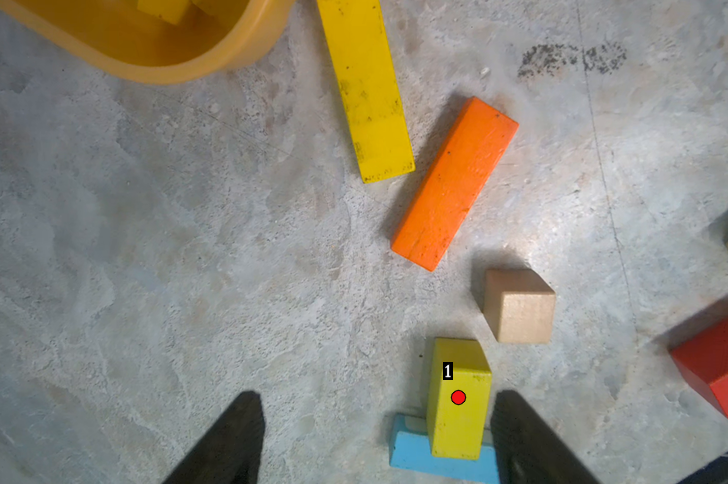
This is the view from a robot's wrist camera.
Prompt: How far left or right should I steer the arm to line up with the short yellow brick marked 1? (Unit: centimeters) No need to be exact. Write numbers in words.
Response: right five centimetres

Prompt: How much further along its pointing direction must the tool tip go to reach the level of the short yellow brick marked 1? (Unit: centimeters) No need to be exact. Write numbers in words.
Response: seven centimetres

